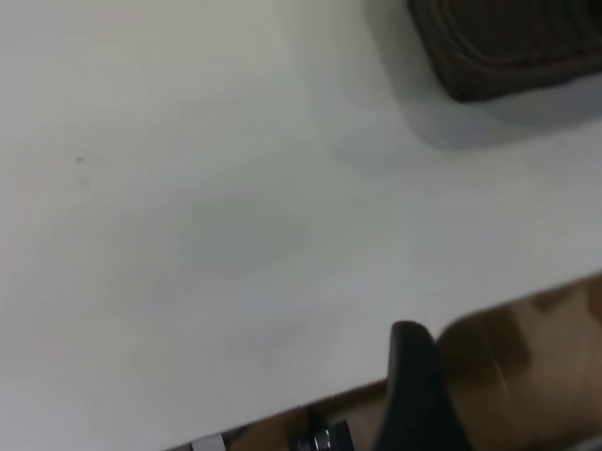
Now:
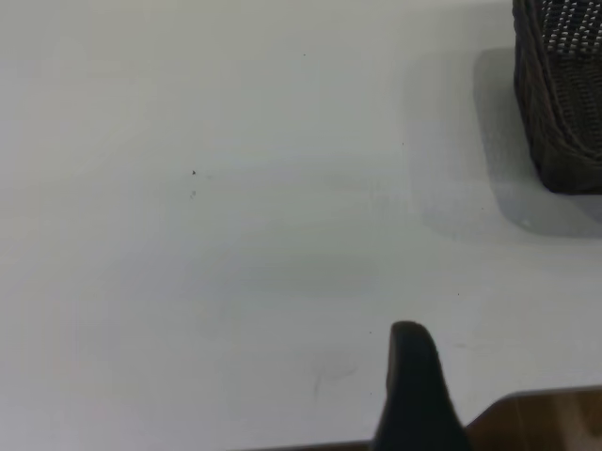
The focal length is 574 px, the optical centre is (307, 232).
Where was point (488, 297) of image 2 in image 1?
[416, 224]
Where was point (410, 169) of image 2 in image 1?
[315, 108]
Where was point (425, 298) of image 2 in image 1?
[356, 240]
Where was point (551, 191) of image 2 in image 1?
[459, 101]
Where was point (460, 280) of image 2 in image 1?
[386, 213]
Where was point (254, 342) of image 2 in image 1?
[193, 325]
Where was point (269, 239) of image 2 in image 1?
[184, 214]
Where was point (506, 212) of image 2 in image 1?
[419, 133]
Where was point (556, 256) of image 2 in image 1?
[474, 167]
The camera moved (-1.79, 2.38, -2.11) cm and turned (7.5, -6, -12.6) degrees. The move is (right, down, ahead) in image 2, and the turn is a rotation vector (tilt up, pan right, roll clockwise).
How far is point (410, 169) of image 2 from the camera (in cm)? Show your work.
Same point in image 1: (315, 108)
Lens distortion: small
Without the rotation = (315, 108) rotated by (-7.5, 6, 12.6) degrees = (393, 195)
Disparity in y = 195 - 169 = 26 px
Pixels from centre = 195 - 232 = -37 px
Depth = (focal length * move down - pixels from centre * move ahead) / disparity = (574 * 2.38 - (-37) * (-2.11)) / 26 = (1366.12 - 78.07) / 26 = 1288.05 / 26 = 49.5 cm
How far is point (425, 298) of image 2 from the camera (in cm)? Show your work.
Same point in image 1: (356, 240)
Lens distortion: small
Without the rotation = (356, 240) rotated by (-7.5, 6, 12.6) degrees = (406, 333)
Disparity in y = 333 - 298 = 35 px
Pixels from centre = 333 - 232 = 101 px
Depth = (focal length * move down - pixels from centre * move ahead) / disparity = (574 * 2.38 - 101 * (-2.11)) / 35 = (1366.12 - (-213.11)) / 35 = 1579.23 / 35 = 45.1 cm
